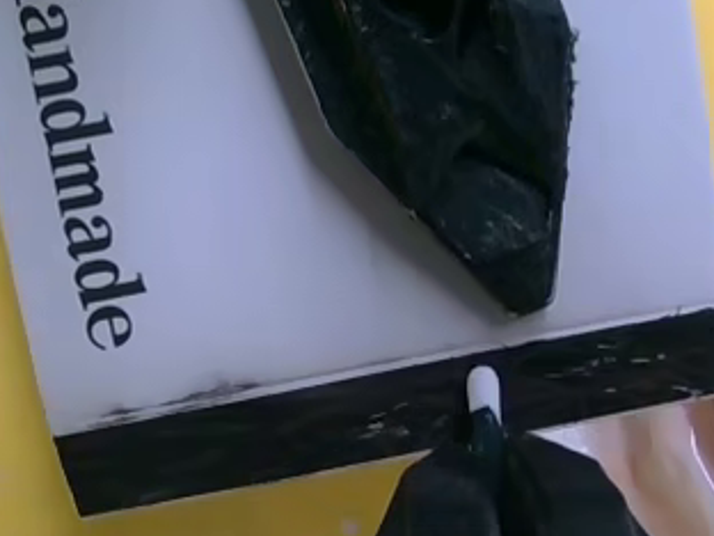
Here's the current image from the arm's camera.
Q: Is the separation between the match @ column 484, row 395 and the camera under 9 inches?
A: Yes.
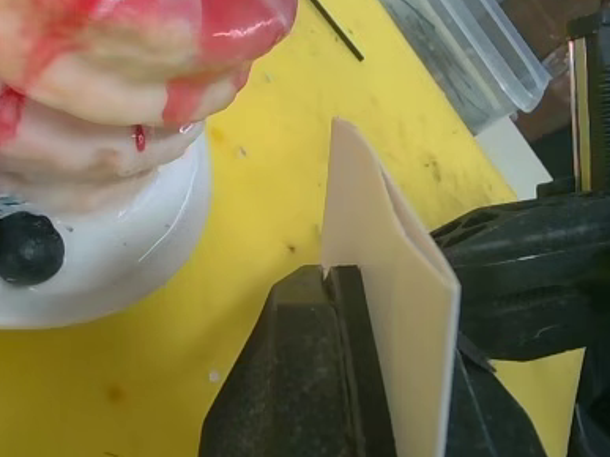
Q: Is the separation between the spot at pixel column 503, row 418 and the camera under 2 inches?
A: No.
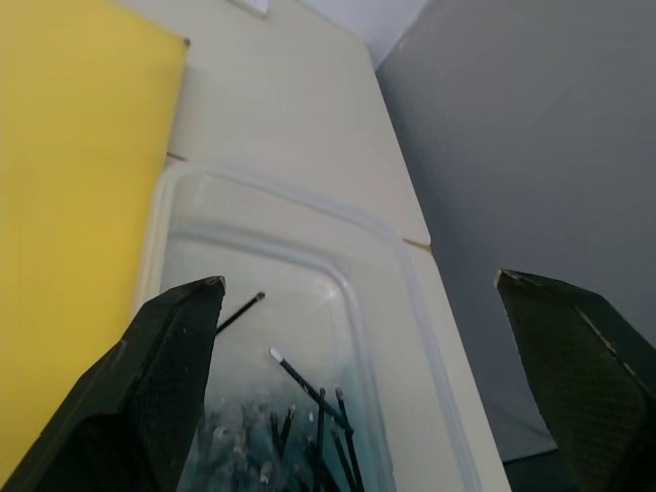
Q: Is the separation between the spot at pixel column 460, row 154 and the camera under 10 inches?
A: No.
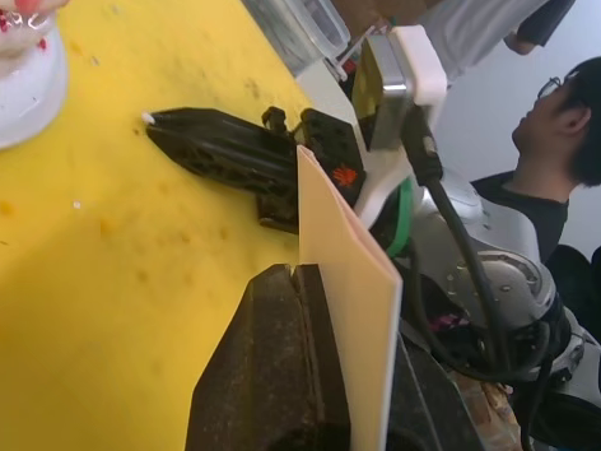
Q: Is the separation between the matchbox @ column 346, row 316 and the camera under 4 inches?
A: Yes.
